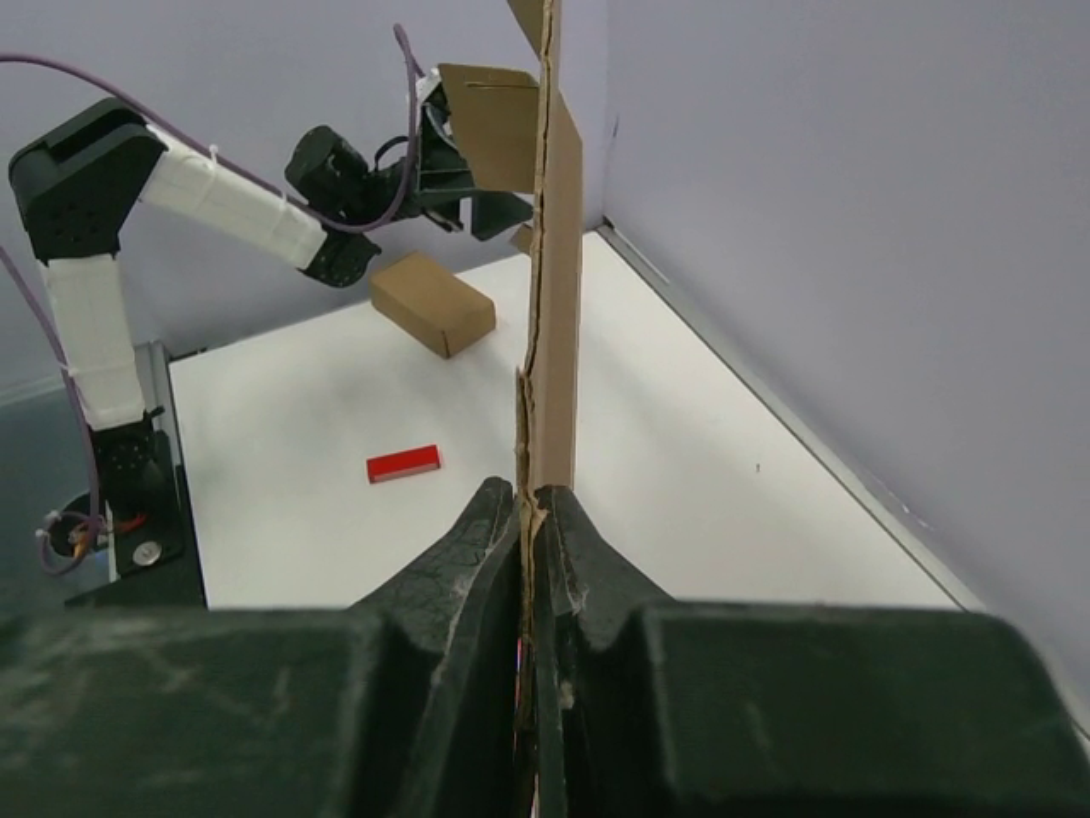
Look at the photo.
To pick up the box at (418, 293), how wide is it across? About 10.8 cm across.
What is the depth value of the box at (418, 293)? The box at (418, 293) sits about 96.3 cm away.
